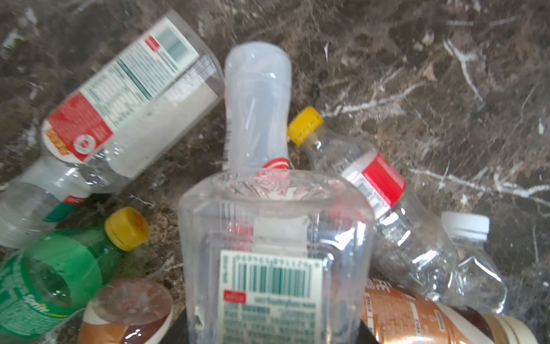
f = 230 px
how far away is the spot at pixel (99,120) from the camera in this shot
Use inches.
6.2 inches

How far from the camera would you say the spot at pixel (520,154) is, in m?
0.248 metres

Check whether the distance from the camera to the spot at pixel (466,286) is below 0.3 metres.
yes

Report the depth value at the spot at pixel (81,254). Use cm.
15.8 centimetres

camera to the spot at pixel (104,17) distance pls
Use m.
0.228 metres

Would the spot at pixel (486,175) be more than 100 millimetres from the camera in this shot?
yes

